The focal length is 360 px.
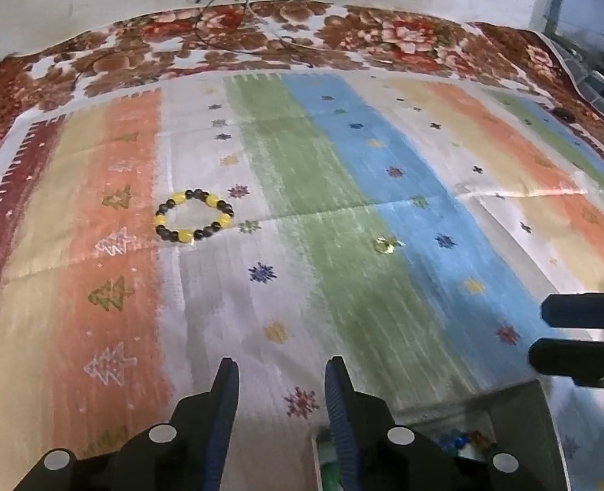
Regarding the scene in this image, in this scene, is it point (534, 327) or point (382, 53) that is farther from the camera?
point (382, 53)

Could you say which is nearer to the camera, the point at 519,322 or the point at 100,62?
the point at 519,322

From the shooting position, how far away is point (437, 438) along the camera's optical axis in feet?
0.661

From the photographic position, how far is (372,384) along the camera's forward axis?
237 millimetres

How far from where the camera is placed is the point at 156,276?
0.951 ft

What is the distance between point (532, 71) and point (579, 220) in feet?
2.821

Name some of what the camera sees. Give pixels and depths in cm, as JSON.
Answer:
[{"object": "metal tray", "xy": [535, 422], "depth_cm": 16.2}, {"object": "striped cloth", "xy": [333, 179], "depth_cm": 40.5}]

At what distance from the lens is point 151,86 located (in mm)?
590

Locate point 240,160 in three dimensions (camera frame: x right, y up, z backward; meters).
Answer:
(-0.073, 0.104, -0.419)

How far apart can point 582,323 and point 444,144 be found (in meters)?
0.417

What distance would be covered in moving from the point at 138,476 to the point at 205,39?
0.939 metres

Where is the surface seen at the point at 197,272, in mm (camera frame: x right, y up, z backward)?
(-90, -23, -296)

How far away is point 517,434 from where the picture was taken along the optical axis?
177 mm

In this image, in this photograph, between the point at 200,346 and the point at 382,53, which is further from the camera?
the point at 382,53

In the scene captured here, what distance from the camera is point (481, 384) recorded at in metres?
0.237

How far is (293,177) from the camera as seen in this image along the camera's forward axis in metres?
0.401

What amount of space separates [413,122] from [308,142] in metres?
0.199

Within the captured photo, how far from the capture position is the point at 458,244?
0.347 meters
